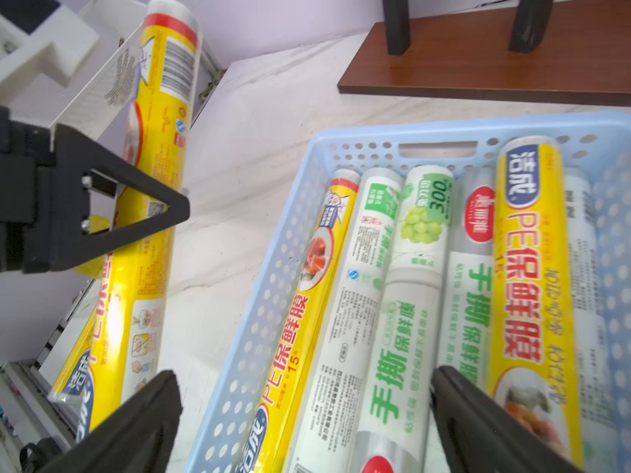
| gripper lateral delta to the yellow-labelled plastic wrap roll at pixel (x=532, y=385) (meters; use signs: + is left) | -0.121 |
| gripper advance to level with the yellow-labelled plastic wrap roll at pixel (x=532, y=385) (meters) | 0.030 |
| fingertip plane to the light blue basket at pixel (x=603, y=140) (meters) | 0.142 |
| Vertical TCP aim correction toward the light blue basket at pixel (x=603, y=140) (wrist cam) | up |
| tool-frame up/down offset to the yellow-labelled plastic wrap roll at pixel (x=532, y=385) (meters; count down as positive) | 0.043 |
